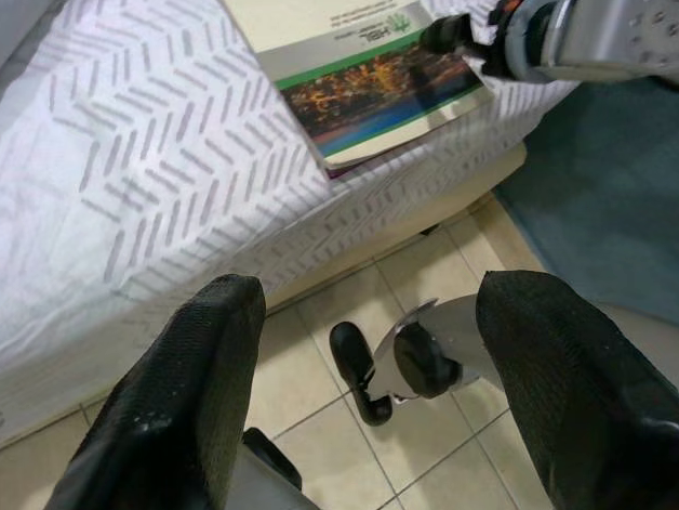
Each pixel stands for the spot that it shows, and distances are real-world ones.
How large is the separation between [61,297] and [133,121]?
14.4 cm

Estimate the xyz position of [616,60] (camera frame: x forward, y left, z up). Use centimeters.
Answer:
(25.2, -16.3, 11.5)

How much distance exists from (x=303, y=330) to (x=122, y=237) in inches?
19.35

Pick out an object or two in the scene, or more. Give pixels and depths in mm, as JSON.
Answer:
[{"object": "catalogue", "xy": [362, 79], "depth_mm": 408}]

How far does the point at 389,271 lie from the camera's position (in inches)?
33.92

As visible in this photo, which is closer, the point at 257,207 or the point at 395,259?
the point at 257,207

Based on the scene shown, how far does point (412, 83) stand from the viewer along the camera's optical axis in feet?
1.381

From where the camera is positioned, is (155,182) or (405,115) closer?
(155,182)

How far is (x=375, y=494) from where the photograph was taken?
0.744 metres

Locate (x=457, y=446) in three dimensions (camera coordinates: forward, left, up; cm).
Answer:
(80.2, -21.9, -35.4)

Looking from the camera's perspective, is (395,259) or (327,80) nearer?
(327,80)

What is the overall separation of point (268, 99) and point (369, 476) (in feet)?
2.116

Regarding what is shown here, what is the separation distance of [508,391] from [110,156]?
0.339 m

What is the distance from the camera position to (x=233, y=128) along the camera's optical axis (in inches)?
14.39

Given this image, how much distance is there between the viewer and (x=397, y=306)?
84.5 centimetres

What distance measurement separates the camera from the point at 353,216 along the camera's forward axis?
468mm

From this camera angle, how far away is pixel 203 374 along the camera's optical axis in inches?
2.46

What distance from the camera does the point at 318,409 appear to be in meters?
0.756
